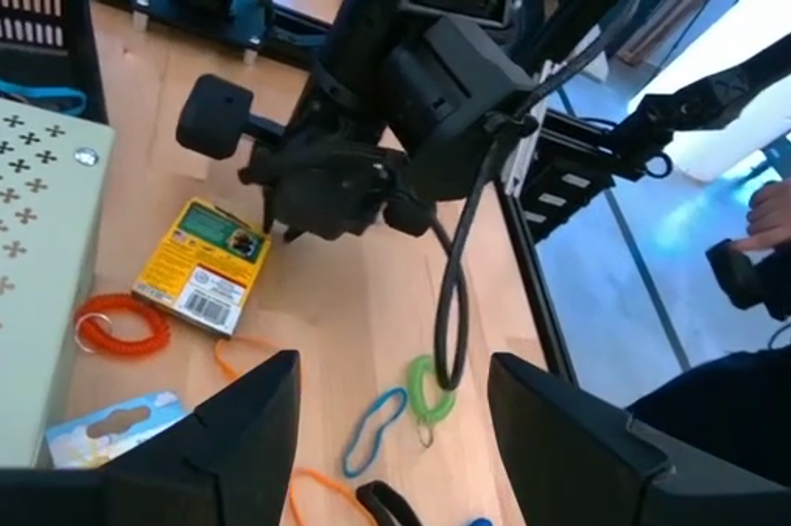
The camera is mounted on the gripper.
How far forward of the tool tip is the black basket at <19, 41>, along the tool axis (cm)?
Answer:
34.3 cm
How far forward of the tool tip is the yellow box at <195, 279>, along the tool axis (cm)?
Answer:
23.0 cm
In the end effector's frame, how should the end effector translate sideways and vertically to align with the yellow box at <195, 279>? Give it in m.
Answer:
left by 0.113 m / down by 0.059 m
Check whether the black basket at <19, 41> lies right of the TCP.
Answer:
no
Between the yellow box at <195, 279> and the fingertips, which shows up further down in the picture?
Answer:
the fingertips
